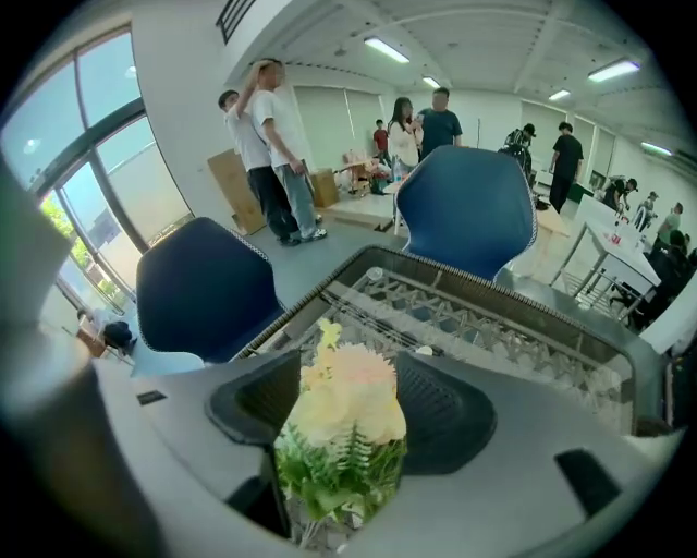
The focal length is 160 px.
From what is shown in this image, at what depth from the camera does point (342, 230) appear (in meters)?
1.828

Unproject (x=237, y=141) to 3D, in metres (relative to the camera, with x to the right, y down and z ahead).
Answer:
(-0.936, -1.160, 1.024)

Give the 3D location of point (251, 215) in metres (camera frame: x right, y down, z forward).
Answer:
(-1.479, -0.939, 2.256)

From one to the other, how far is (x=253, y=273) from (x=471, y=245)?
69.5cm

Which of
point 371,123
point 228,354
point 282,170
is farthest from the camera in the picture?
point 371,123

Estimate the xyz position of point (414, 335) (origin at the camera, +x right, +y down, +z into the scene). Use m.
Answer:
(0.095, 0.084, 0.217)

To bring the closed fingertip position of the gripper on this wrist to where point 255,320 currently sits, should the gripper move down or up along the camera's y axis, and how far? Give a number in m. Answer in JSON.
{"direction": "down", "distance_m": 0.106}

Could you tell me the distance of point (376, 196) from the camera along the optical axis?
3142mm

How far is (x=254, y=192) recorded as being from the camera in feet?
4.424

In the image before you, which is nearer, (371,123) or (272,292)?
(272,292)

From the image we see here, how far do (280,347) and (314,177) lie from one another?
3282 mm

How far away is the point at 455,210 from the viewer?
45.9 cm

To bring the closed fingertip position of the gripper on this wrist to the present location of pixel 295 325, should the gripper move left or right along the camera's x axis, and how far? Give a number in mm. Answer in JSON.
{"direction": "left", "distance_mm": 79}

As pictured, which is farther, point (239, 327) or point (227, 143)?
point (227, 143)

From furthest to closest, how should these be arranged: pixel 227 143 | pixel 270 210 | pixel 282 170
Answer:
1. pixel 227 143
2. pixel 270 210
3. pixel 282 170

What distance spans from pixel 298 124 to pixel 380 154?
254.2cm

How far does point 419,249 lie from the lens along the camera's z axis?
0.645 metres

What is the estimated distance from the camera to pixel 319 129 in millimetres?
2904

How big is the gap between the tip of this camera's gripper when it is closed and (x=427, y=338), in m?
0.161

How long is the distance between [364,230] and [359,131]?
153.91 inches

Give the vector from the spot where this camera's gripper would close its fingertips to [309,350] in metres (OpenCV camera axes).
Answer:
(-0.048, 0.056, 0.121)

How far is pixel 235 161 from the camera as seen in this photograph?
1808mm

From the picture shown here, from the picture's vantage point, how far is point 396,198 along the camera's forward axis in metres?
0.558

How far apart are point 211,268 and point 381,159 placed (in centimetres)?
534.4

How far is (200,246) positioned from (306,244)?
4.590 ft

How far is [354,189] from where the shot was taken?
3.574m

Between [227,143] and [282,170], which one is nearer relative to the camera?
[282,170]
